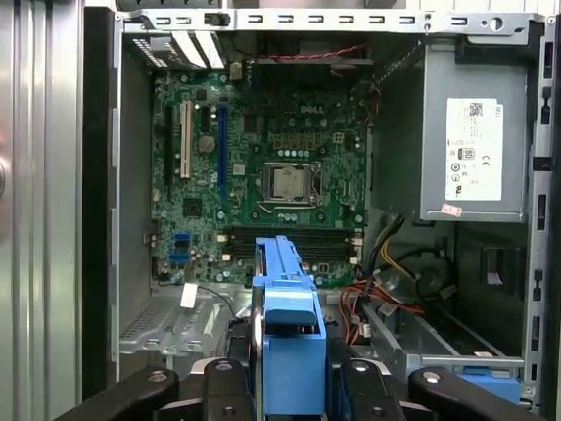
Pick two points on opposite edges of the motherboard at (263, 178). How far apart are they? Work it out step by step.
Actual span: about 24.1 cm
Endpoints: (152, 176), (365, 180)
Apparent span = sqrt((365 - 152)^2 + (180 - 176)^2) = 213 px
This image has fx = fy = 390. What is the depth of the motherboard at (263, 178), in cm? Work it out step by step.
Distance = focal length * actual span / apparent span = 390 * 24.1 / 213 = 44.1 cm
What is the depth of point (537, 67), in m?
0.28
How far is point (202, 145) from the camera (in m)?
0.43
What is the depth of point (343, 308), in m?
0.43
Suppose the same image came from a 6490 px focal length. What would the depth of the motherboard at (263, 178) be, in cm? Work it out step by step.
Distance = focal length * actual span / apparent span = 6490 * 24.1 / 213 = 734.3 cm
